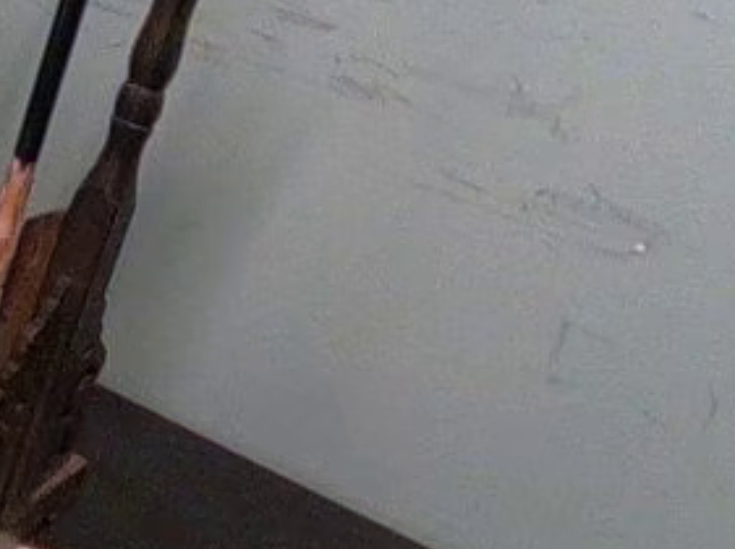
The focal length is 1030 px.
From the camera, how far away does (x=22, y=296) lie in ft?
0.935

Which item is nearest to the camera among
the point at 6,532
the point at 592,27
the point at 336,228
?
the point at 6,532

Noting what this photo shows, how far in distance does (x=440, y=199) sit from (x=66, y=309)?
0.166m

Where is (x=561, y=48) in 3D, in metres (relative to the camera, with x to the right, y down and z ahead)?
(0.067, -0.079, 0.379)

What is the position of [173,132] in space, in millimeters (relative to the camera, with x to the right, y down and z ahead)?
(-77, -56, 405)

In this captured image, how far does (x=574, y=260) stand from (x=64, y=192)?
0.676 feet

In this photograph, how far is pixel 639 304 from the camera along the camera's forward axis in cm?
39.7

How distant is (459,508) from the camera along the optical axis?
42.9 centimetres

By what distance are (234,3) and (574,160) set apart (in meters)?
0.139

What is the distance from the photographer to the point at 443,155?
39.4 cm

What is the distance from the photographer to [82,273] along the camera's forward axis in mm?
278

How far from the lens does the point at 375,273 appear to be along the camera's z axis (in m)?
0.409

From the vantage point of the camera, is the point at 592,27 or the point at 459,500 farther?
the point at 459,500

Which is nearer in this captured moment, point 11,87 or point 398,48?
point 398,48

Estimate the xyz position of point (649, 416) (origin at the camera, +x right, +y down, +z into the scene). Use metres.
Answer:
(0.107, 0.055, 0.407)

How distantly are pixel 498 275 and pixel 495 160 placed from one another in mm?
44

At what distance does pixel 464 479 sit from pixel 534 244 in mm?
102

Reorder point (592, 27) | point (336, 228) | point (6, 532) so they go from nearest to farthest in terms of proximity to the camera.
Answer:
point (6, 532), point (592, 27), point (336, 228)

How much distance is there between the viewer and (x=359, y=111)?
39.5 centimetres

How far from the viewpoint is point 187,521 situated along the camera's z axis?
0.381 m

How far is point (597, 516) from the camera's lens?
420 mm

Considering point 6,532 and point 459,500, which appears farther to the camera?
point 459,500

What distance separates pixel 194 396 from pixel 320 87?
0.141m
